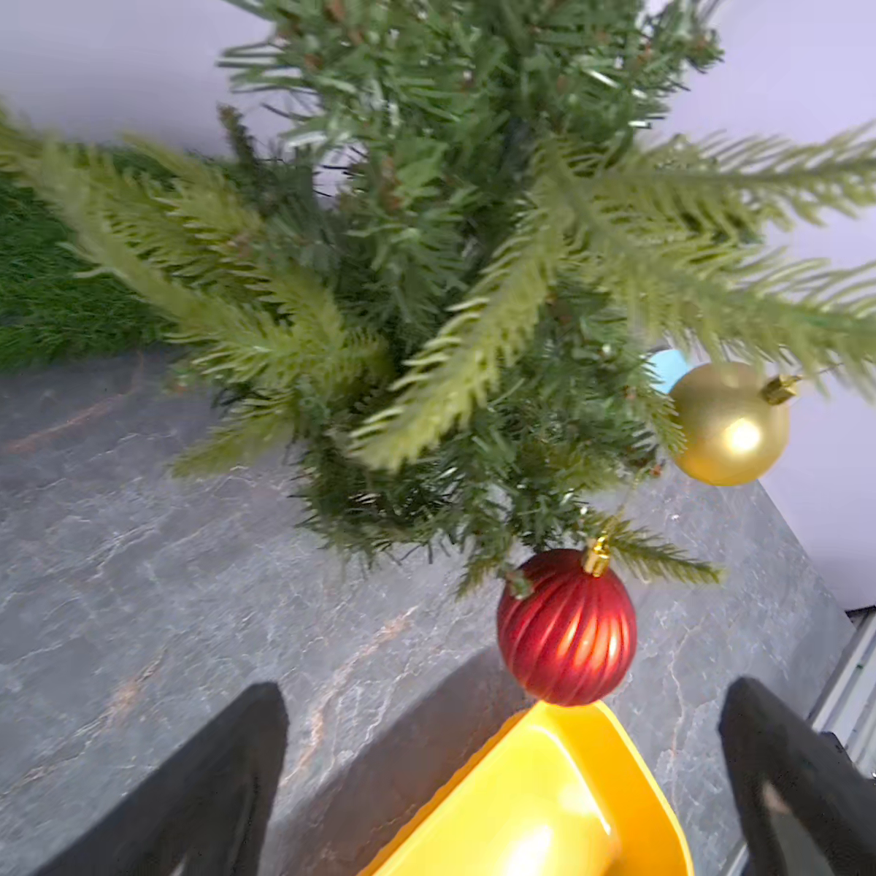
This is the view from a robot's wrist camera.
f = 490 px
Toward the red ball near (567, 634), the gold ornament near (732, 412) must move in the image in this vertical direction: down.
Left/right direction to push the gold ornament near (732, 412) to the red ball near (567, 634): left.
